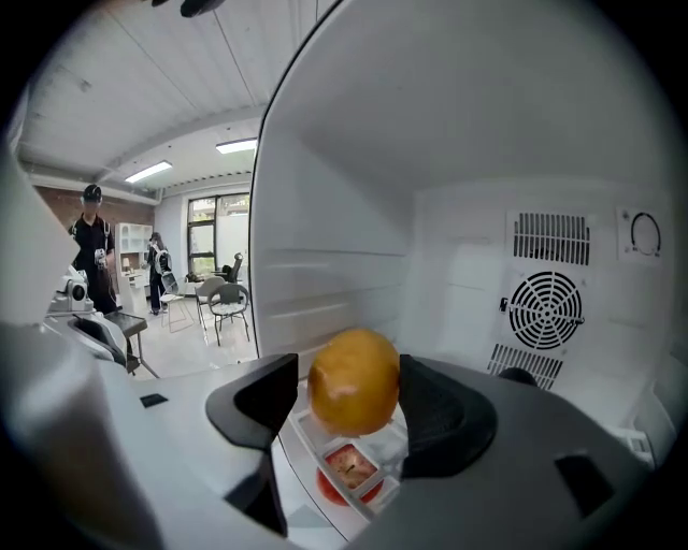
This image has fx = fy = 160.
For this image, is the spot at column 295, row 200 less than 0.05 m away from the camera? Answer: No
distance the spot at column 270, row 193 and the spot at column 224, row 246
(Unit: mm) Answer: My estimate is 4104 mm.
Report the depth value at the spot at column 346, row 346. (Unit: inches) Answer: It's 4.1 in away.
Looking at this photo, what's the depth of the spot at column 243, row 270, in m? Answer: Depth: 3.062 m.
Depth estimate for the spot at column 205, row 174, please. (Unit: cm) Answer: Somewhere near 250.7 cm.
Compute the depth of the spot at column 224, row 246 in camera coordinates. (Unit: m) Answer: About 3.161 m.
